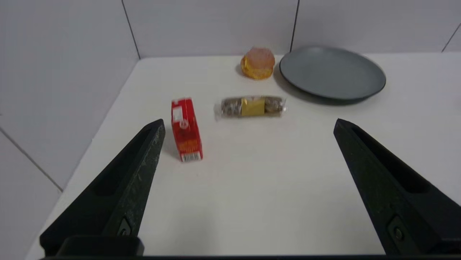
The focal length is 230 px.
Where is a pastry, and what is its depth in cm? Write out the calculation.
Location: (257, 63)
Opposite edges: (240, 63), (274, 63)
Size in pixels = 274 - 240 = 34 px
Actual size: about 7.5 cm
Distance = focal length * actual size / size in pixels = 230 * 7.5 / 34 = 50.7 cm
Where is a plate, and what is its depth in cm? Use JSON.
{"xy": [332, 72], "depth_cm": 53.3}
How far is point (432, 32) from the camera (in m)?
0.570
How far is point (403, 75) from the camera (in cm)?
52.2
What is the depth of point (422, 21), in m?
0.551
